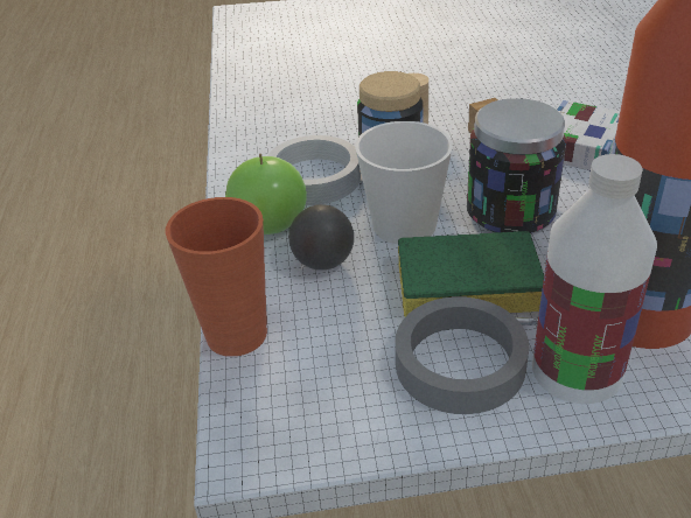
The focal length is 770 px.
Q1. The ball at pixel [321, 237] or pixel [98, 436], farther from camera? Tell me briefly.
A1. Pixel [98, 436] is the farther one.

Q2. In this image, which is closer: the cup at pixel [404, 190] or pixel [49, 420]? Tell me briefly.
A2. The cup at pixel [404, 190], it seems.

Q3. Please report the distance between the lens and pixel [92, 426]. Tell me briefly.
A3. I'd estimate 1.479 metres.

Q4. What depth would a depth sensor at the camera report for pixel [528, 205]? Tell me briefly.
A4. I'd say 0.678 metres.

